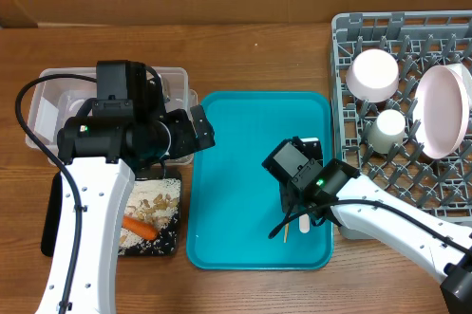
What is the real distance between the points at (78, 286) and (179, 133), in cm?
29.4
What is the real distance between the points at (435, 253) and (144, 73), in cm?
41.9
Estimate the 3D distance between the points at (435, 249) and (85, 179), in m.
0.373
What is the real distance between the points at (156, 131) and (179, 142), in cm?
5.8
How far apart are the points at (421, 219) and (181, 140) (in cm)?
36.2
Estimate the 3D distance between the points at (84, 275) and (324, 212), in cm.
30.9
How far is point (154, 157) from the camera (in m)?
0.611
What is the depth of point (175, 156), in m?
0.650
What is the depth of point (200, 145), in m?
0.663
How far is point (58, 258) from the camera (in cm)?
41.5
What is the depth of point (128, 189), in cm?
48.5
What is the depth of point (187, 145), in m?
0.645
